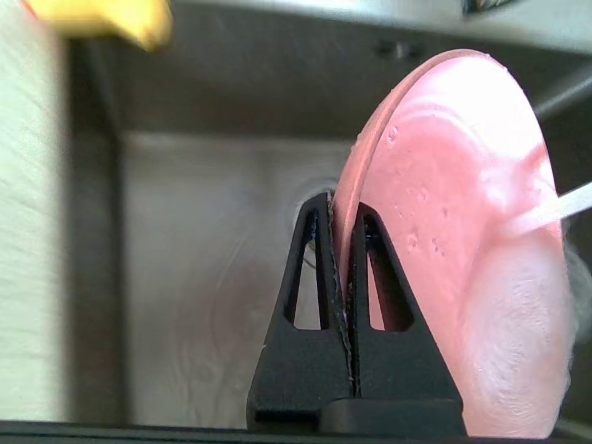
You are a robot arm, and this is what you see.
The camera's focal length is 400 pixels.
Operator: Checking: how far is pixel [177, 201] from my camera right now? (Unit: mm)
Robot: I'd say 413 millimetres.
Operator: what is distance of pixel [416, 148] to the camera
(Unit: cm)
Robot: It's 17.8 centimetres away.
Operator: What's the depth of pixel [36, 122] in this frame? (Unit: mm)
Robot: Somewhere near 185 millimetres.
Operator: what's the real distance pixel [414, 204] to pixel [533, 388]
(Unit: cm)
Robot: They're about 11.8 centimetres apart.
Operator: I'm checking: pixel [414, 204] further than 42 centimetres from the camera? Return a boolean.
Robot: False
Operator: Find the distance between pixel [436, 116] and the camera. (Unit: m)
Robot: The depth is 0.182 metres.
